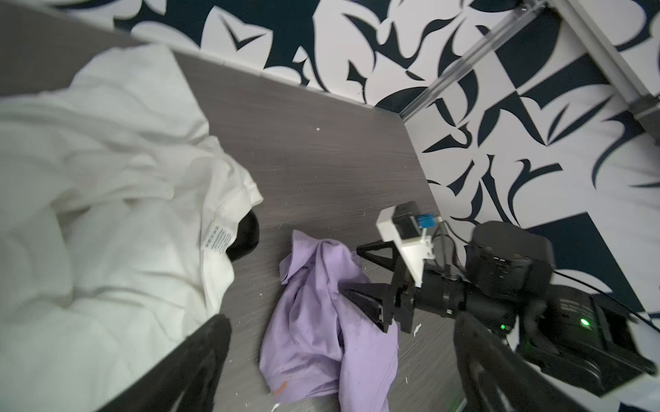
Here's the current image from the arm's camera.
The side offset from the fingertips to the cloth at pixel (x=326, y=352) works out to 0.5 inches to the left.
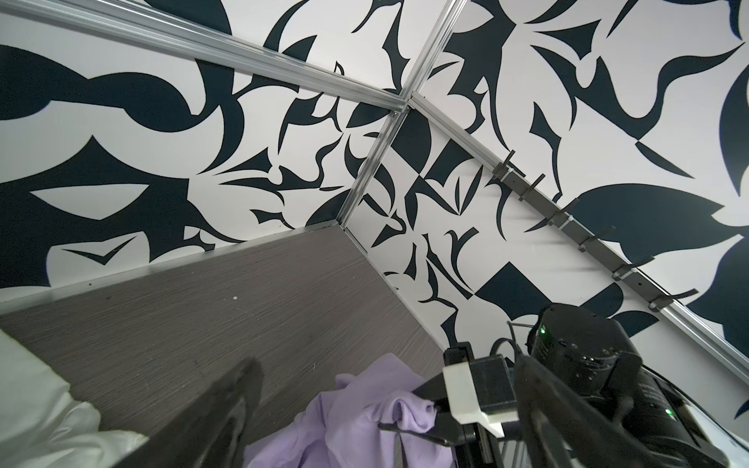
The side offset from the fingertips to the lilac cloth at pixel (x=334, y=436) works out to 2.0 inches to the left.
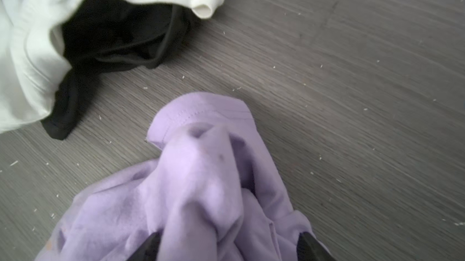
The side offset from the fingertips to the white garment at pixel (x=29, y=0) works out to 5.3 inches to the left.
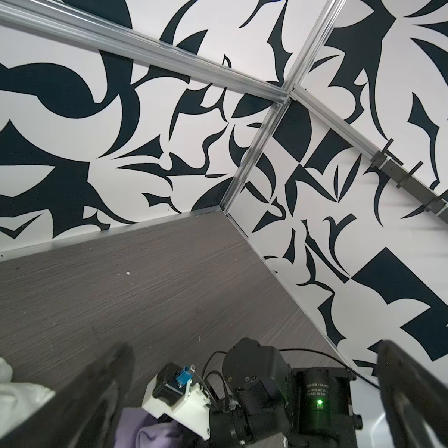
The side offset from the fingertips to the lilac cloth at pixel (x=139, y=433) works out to 5.9 inches to the left.
